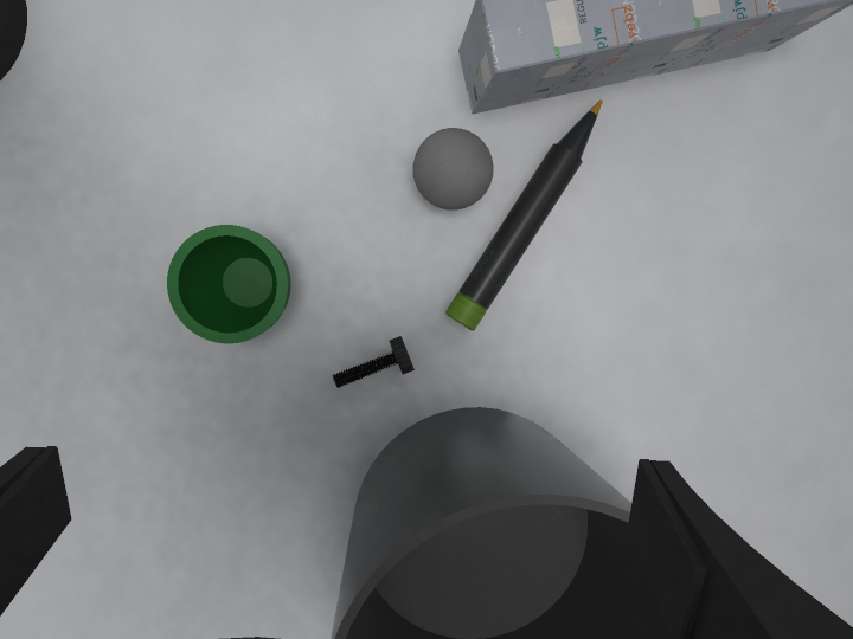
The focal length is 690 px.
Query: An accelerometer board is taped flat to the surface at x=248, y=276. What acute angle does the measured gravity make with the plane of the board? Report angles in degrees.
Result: roughly 90°
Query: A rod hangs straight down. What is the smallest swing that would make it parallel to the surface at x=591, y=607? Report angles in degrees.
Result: roughly 1°
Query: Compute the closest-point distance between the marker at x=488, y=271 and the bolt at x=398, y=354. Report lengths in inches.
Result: roughly 1.0 inches
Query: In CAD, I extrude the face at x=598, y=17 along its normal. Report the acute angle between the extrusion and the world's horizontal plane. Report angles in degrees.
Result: roughly 90°
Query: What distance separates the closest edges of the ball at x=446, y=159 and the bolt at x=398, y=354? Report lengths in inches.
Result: roughly 2.7 inches
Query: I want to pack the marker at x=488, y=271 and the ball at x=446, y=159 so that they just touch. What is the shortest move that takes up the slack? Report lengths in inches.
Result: roughly 0.7 inches
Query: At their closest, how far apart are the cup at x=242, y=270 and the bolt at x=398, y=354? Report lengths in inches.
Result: roughly 1.6 inches
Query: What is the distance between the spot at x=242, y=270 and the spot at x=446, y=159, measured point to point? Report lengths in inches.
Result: roughly 4.7 inches
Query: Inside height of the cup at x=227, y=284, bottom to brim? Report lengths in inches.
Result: roughly 1.8 inches
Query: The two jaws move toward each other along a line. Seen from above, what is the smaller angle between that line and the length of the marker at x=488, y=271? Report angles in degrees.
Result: roughly 59°
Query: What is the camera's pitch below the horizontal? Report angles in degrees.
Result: roughly 84°
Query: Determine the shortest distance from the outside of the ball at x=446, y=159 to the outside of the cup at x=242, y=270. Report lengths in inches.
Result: roughly 2.9 inches
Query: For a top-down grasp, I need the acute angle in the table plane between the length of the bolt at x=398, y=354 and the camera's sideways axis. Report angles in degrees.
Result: roughly 21°
